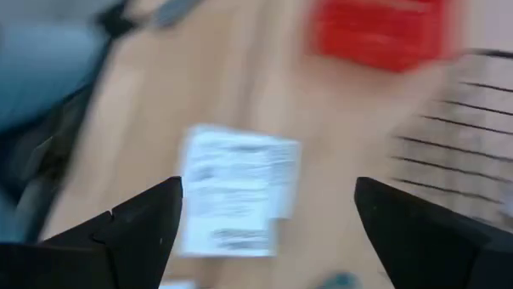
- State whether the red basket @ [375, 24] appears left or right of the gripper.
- Right
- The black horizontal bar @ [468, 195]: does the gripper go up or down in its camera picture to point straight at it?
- Down
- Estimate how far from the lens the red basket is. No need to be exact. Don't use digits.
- Twelve inches
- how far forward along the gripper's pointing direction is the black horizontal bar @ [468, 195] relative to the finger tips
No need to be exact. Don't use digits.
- Six inches
